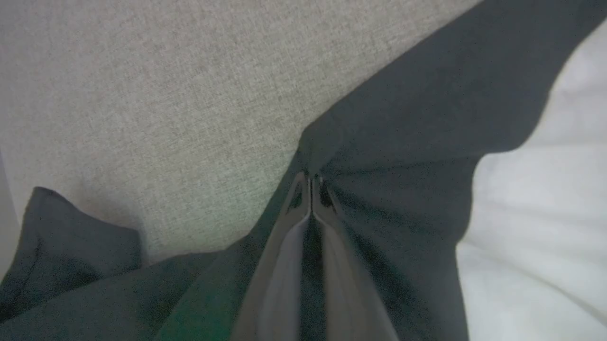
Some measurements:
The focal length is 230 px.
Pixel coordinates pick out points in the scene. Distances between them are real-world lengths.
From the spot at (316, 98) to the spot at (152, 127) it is 9.3 centimeters.
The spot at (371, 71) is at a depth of 10.1 centimeters.
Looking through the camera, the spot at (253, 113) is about 11.4 centimeters away.
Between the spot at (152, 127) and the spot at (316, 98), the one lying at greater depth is the spot at (152, 127).
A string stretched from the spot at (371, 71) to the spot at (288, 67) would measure 3.8 centimeters.
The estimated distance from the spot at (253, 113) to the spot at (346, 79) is 4.6 centimeters.
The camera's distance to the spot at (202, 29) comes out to 11.8 centimeters.
